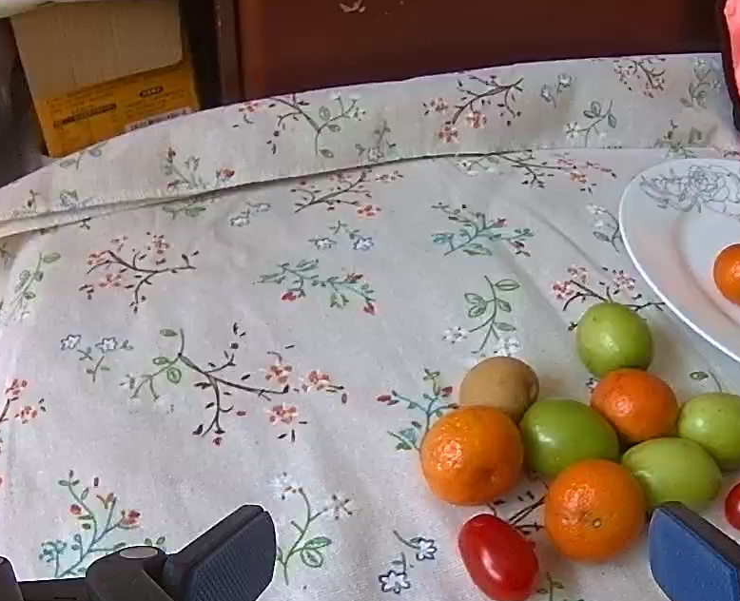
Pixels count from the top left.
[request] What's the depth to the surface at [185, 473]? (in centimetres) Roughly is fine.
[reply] I'd say 24 cm.
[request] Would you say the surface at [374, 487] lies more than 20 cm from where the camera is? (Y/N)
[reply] Y
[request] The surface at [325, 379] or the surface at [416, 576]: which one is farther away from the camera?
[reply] The surface at [325, 379] is more distant.
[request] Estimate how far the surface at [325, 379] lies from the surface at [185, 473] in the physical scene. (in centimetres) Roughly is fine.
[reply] Close to 7 cm.
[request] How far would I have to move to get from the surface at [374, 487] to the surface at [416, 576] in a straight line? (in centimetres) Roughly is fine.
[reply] It's about 4 cm.
